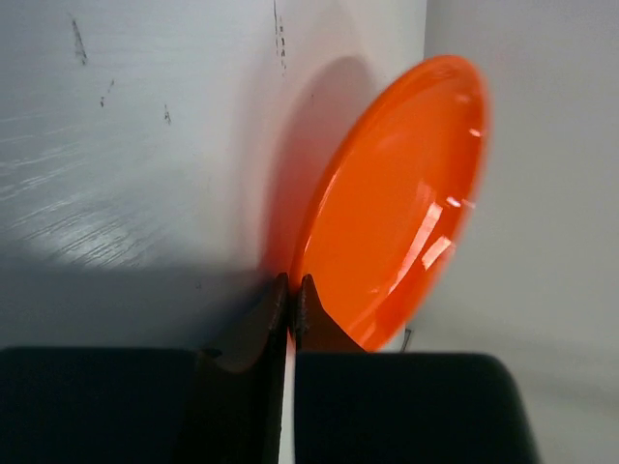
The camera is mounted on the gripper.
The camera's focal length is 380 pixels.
- the spot at pixel x=133, y=149 depth estimate: 79 mm
- the spot at pixel x=133, y=149 ↔ the spot at pixel x=319, y=331 distance: 57 mm
- distance from the spot at pixel x=613, y=305 to the spot at pixel x=570, y=210: 109 mm
- 3D distance between the spot at pixel x=413, y=60 and the spot at pixel x=364, y=214: 176 mm
- nearest to cam (the spot at pixel x=192, y=279|the spot at pixel x=613, y=305): the spot at pixel x=192, y=279
